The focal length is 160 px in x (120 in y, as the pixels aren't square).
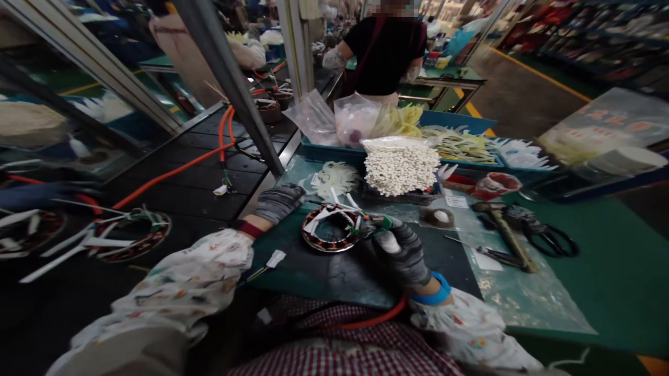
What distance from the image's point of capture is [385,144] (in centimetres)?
36.0

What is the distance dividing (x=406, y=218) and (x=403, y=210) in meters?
0.029

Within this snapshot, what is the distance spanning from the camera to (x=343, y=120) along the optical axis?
43.4 cm

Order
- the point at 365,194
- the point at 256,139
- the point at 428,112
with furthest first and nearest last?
1. the point at 428,112
2. the point at 365,194
3. the point at 256,139

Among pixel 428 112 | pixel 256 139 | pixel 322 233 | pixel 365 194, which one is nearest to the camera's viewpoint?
pixel 256 139

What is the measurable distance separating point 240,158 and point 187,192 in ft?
0.647

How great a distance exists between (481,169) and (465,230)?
0.236 m

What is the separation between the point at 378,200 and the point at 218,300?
1.356 feet

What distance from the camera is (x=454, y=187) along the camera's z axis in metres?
0.475

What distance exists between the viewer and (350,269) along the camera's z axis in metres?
0.340

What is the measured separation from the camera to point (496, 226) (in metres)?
0.406

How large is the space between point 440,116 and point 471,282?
57.9 centimetres

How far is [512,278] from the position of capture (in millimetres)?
345

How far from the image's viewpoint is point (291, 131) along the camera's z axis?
25.09 inches

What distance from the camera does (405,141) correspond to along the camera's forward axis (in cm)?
36.9

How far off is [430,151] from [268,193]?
360 mm

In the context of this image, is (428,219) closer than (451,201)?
Yes

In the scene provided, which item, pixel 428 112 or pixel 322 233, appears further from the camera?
pixel 428 112

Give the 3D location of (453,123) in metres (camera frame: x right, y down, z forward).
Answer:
(0.375, -0.271, 0.508)

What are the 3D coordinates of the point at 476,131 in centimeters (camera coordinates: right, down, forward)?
(46.0, -24.3, 52.0)

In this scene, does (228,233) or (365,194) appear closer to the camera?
(228,233)

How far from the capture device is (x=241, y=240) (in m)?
0.288

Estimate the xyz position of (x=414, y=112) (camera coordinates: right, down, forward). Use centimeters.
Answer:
(20.6, -25.4, 40.9)
